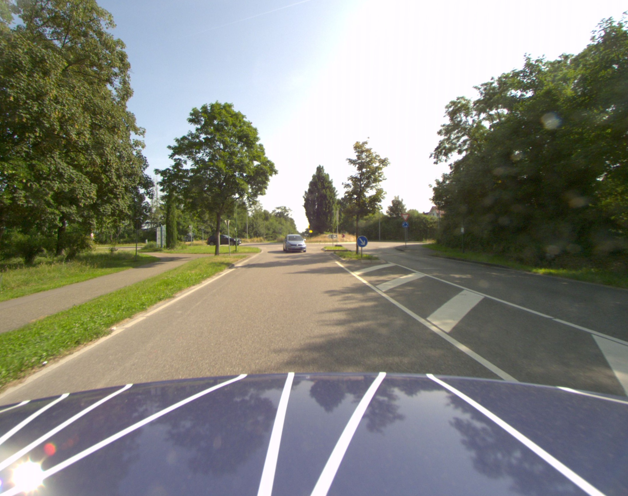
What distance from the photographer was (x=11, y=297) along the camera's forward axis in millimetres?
7290

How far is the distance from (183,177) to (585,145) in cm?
2029

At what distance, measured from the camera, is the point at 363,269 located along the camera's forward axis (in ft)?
40.3

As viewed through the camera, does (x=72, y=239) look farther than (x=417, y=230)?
No

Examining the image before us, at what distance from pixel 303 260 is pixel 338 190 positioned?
2706 centimetres

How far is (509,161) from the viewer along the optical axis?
1755 centimetres

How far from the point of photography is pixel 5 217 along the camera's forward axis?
1146cm

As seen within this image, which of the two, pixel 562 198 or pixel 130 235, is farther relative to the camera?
pixel 130 235

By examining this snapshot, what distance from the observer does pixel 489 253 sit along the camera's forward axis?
1901cm

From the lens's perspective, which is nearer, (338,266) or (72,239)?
(338,266)

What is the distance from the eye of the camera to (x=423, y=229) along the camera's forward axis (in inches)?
2173

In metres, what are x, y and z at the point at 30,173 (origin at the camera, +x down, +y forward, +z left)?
(-2.53, 8.27, 9.65)

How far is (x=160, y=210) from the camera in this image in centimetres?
5442

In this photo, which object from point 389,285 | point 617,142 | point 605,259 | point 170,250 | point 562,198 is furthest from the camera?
point 170,250

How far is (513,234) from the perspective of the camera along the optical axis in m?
17.2

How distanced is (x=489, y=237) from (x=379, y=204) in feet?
29.7

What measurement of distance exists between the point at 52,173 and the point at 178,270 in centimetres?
580

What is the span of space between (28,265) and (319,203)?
32732mm

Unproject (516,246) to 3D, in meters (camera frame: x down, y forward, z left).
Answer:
(-0.10, 16.00, -11.10)

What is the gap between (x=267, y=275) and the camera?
11.2m

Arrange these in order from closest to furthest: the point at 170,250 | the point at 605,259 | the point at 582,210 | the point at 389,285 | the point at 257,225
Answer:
1. the point at 389,285
2. the point at 605,259
3. the point at 582,210
4. the point at 170,250
5. the point at 257,225

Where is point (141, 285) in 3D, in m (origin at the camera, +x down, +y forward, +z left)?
(1.29, 8.84, 5.97)

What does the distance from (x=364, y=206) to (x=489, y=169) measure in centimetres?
735
